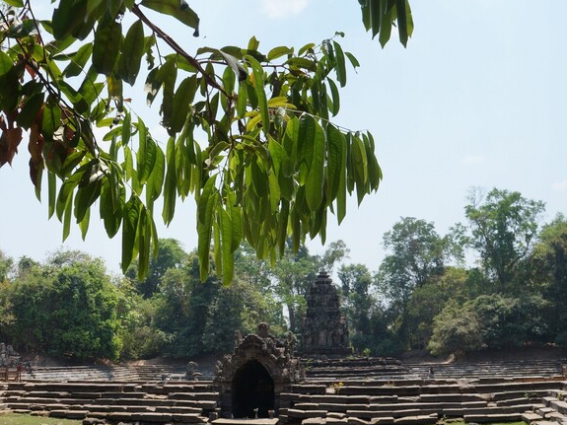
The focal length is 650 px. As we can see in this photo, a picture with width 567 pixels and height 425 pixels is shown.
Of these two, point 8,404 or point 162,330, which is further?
point 162,330

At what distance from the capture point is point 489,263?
2193 inches

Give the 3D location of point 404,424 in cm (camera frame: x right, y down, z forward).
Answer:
(337, 592, 1834)

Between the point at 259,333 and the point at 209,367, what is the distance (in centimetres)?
2168

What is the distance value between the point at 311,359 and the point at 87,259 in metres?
23.9

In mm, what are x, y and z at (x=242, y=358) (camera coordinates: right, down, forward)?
(-1370, 4819, 21383)

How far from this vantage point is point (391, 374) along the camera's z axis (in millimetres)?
32428

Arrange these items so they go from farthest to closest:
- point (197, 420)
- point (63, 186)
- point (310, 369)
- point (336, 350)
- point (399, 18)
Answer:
1. point (336, 350)
2. point (310, 369)
3. point (197, 420)
4. point (63, 186)
5. point (399, 18)

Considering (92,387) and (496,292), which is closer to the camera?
(92,387)

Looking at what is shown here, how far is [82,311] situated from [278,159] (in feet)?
143

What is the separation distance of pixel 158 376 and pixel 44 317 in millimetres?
10827

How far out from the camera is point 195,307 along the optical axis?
47686 mm

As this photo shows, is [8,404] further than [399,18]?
Yes

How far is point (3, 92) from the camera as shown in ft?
5.33

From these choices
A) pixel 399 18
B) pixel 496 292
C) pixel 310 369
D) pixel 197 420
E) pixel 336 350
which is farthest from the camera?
pixel 496 292

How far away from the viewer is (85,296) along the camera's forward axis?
142 feet

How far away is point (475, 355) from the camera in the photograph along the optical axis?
46.6 metres

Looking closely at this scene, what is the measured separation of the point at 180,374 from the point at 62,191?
37.7 m

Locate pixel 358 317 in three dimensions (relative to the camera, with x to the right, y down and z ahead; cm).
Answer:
(691, 971, 6095)

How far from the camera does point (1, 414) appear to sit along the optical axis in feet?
63.5

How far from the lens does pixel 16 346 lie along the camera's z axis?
44708 mm

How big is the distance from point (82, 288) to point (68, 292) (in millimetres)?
983

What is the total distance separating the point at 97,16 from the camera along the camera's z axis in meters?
0.94
